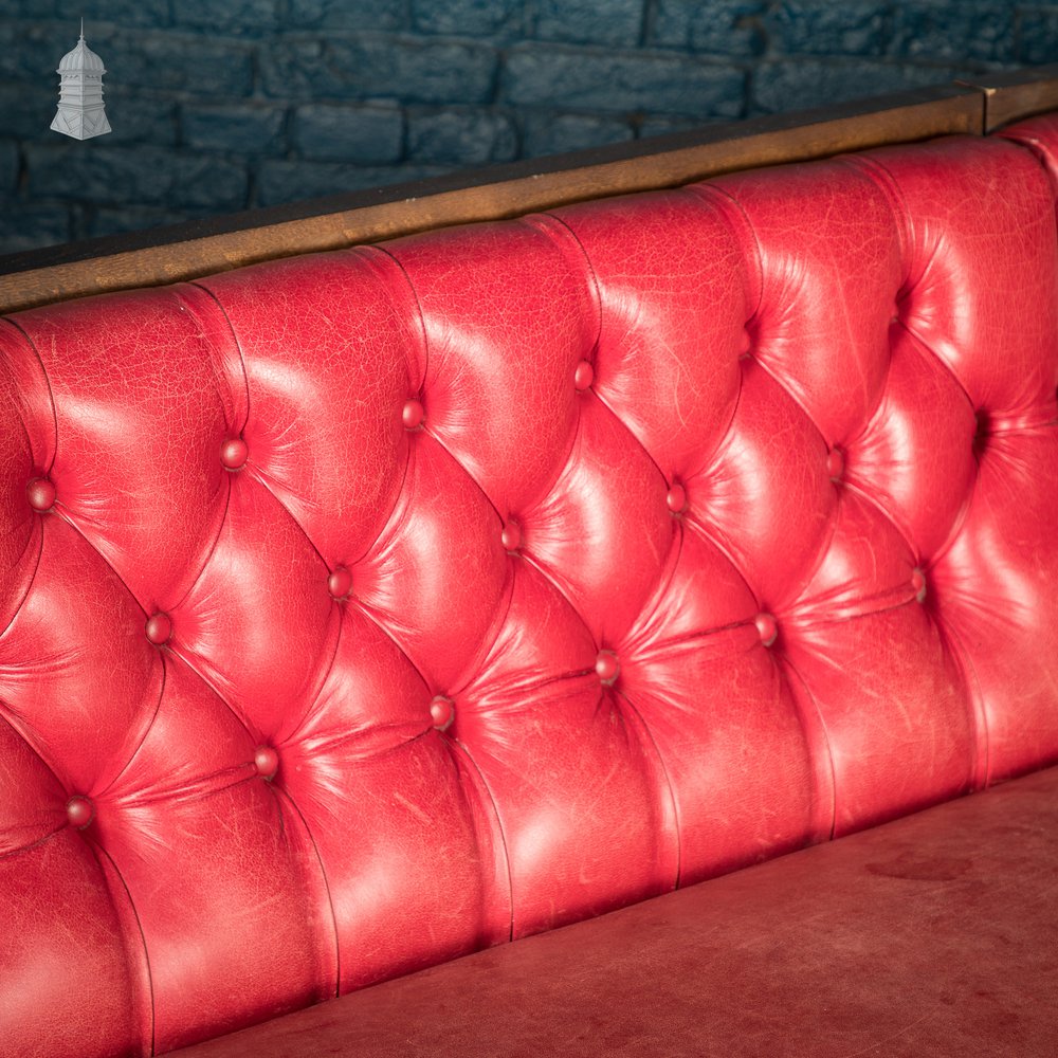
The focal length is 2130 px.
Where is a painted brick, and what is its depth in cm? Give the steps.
Position in the image: (620, 83)
Edge pixels: (506, 74), (743, 89)
Size in pixels = sqrt((743 - 506)^2 + (89 - 74)^2) = 237 px
Actual size ≈ 21.5 cm
Distance from the camera = focal length * actual size / size in pixels = 2130 * 21.5 / 237 = 193.2 cm
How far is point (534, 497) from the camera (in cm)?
117.6
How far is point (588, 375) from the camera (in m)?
1.18
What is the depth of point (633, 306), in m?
1.17
